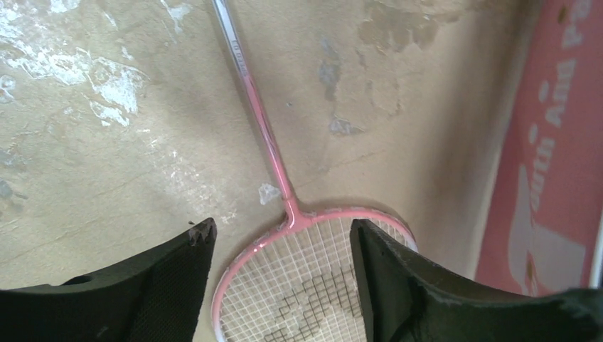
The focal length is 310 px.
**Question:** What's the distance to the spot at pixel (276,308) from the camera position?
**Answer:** About 27.7 cm.

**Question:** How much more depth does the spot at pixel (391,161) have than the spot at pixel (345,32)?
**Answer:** I'd say 5.5 cm.

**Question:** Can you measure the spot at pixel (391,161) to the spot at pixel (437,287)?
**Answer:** Estimated: 17.4 cm.

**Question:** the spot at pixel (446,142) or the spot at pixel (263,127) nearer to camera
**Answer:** The spot at pixel (263,127) is the nearer one.

